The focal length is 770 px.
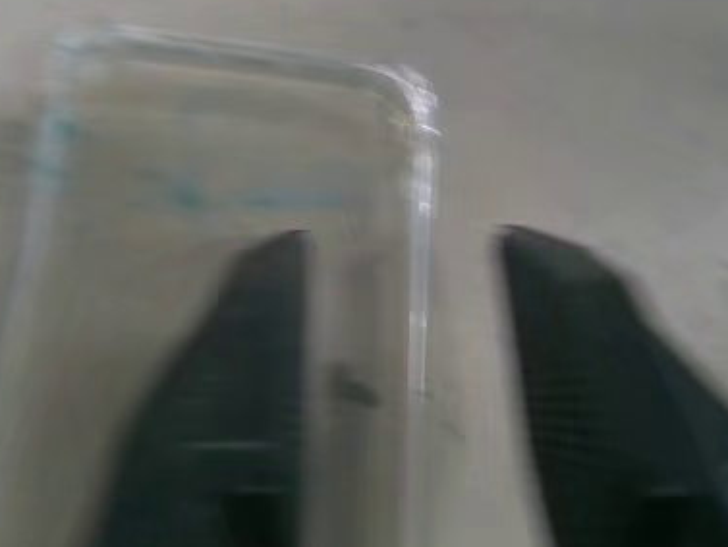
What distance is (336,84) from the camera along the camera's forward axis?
12.0 centimetres

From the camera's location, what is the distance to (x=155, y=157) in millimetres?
111

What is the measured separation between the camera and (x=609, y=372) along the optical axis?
7.2 cm

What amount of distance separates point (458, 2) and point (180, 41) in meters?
0.048

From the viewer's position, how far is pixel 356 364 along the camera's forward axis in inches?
4.22

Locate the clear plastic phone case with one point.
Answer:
(159, 258)

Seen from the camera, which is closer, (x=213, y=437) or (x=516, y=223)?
(x=213, y=437)

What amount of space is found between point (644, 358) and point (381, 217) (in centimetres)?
5.1

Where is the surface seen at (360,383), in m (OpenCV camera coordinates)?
(-0.001, 0.015, 0.106)

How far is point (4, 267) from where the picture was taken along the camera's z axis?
0.337 feet

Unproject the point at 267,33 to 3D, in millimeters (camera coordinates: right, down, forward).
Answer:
(-16, -39, 120)

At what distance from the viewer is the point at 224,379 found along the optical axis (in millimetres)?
69

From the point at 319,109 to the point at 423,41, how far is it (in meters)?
0.023

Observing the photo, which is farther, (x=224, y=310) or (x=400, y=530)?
(x=400, y=530)

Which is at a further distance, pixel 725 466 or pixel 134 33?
pixel 134 33

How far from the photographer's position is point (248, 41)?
0.391 feet

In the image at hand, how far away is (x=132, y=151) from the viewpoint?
11.1 cm
